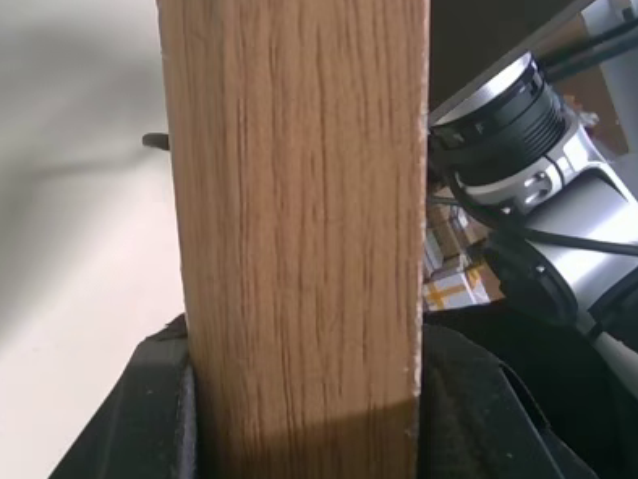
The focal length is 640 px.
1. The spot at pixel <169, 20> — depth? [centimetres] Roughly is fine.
It's about 8 cm away.
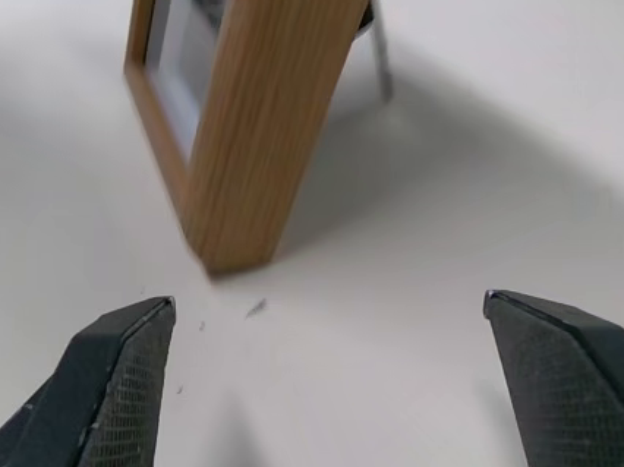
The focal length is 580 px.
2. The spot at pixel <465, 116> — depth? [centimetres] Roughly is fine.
It's about 21 cm away.
